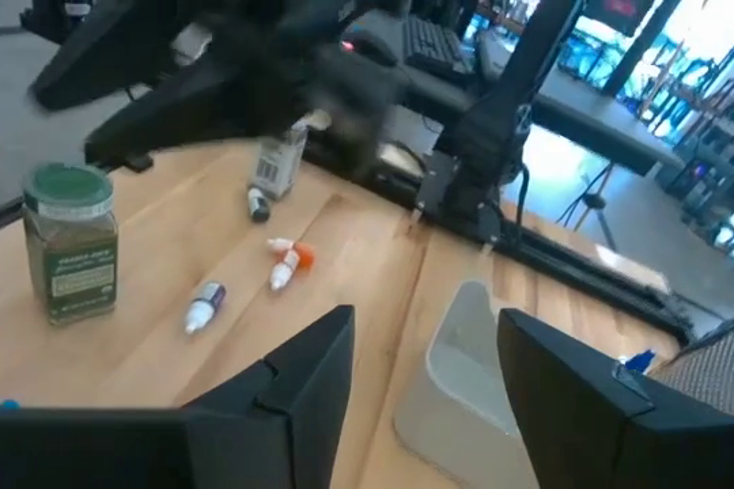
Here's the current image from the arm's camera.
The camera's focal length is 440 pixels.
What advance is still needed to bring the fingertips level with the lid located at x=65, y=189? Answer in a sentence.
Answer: For the fingertips to be even with the lid located at x=65, y=189, the arm must advance 158 millimeters.
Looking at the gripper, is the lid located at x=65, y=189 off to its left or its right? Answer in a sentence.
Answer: For alignment with the lid located at x=65, y=189, the direction of travel is left.
